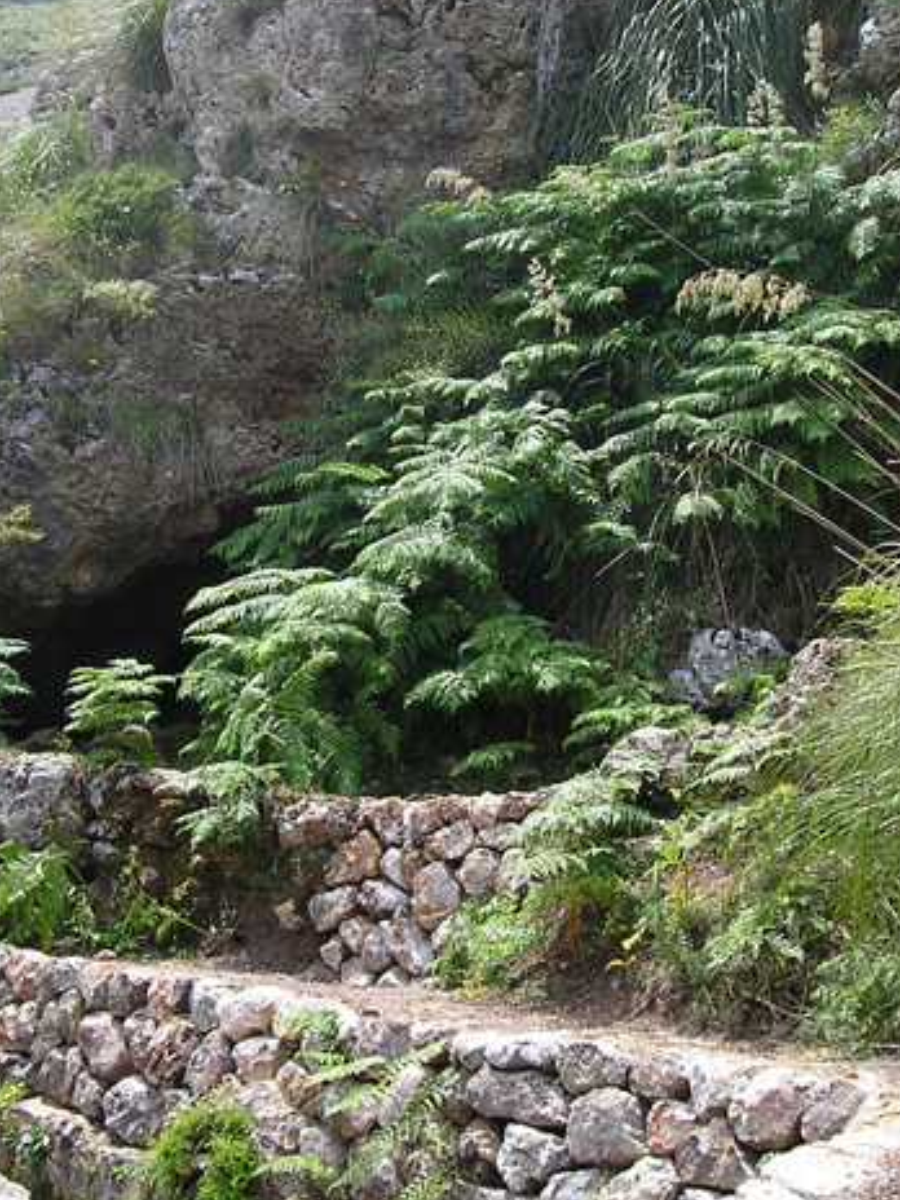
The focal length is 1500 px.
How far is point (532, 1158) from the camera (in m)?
4.758
